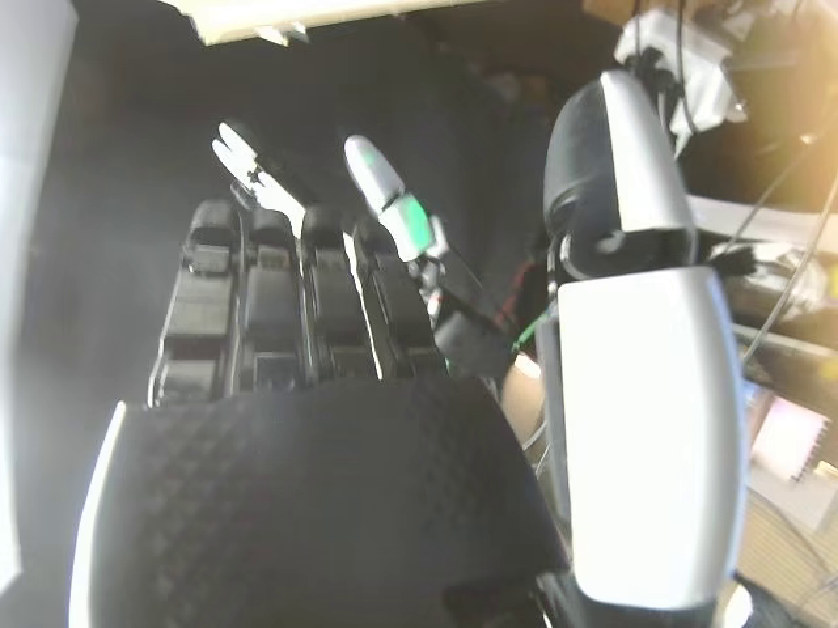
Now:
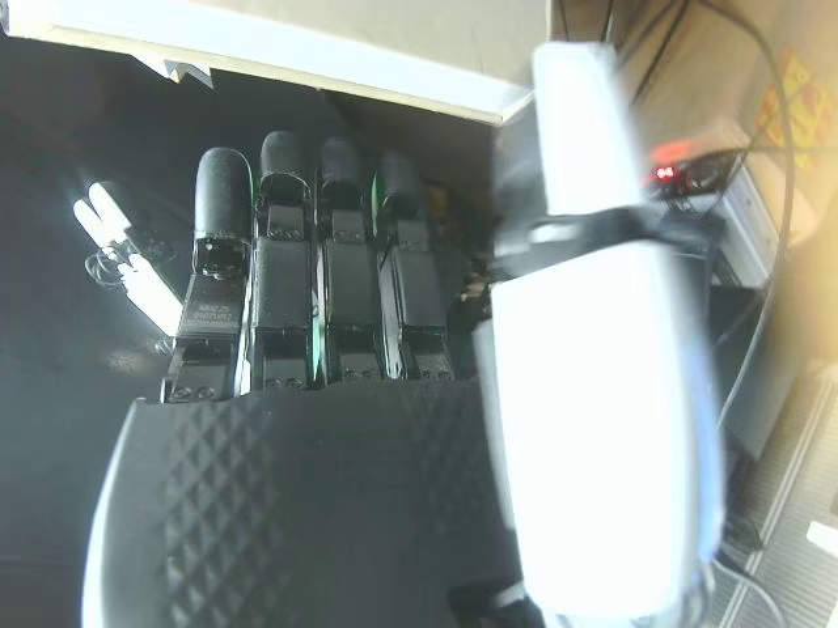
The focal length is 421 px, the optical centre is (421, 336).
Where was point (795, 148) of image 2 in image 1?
out of view
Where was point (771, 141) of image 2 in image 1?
out of view
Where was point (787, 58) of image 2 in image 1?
out of view
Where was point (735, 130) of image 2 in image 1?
out of view
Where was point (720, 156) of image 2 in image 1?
out of view
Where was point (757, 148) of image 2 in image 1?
out of view
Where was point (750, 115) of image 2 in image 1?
out of view
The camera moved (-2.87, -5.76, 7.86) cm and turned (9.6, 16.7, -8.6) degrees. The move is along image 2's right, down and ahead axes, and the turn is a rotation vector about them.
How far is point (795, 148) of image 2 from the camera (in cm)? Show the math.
Same point in image 1: out of view, so can't triangulate
Estimated depth ≈ 40.6 cm
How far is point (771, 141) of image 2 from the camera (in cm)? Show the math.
Same point in image 1: out of view, so can't triangulate
Estimated depth ≈ 39.3 cm
